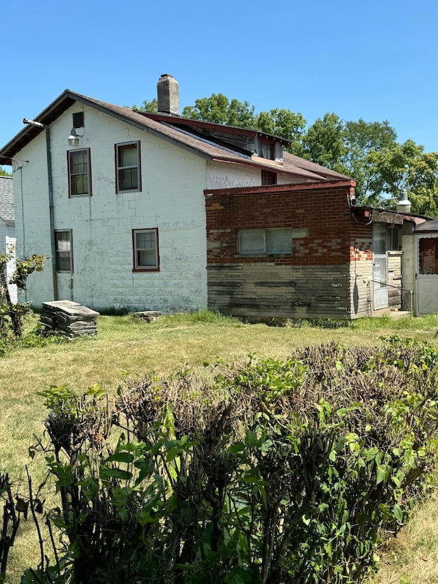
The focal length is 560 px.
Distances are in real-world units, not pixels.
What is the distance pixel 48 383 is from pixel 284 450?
621cm

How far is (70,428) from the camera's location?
304cm

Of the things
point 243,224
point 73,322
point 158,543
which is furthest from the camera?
point 243,224

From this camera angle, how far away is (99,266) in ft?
60.8

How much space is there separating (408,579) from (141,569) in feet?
5.72

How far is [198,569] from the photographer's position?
2.40 meters

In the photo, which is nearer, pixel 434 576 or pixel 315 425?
pixel 315 425

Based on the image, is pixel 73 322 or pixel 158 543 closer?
pixel 158 543

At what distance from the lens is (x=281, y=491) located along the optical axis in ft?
8.65

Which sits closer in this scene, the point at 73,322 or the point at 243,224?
the point at 73,322

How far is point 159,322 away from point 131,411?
1231 centimetres

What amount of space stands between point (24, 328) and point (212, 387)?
35.9 feet

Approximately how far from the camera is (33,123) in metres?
18.6

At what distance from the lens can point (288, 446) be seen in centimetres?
271

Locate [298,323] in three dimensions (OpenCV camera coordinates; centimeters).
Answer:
(205, 82, 1466)

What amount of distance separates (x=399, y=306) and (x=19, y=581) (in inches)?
594

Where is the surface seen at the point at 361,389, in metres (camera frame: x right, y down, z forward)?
(0.96, 0.66, 3.79)

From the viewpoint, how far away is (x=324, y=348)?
5375 mm

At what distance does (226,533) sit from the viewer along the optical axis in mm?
2416

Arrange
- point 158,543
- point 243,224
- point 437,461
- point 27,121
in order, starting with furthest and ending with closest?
point 27,121, point 243,224, point 437,461, point 158,543

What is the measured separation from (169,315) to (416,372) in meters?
12.3

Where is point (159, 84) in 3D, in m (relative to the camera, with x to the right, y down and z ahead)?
(-2.28, -7.99, 21.75)

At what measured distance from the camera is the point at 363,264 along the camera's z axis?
14680mm
